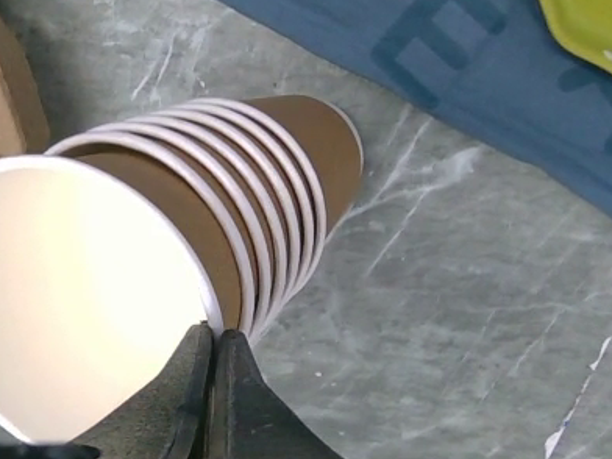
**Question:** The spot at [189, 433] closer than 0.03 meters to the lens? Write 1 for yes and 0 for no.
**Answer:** 0

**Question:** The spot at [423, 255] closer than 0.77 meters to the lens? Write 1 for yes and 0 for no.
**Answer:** 1

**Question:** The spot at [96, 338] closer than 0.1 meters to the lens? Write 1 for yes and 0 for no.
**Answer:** 0

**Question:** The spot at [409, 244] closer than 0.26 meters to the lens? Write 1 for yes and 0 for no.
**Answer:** 0

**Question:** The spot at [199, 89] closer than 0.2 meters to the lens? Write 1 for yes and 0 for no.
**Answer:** 0

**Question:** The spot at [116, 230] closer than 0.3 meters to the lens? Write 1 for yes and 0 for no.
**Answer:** 1

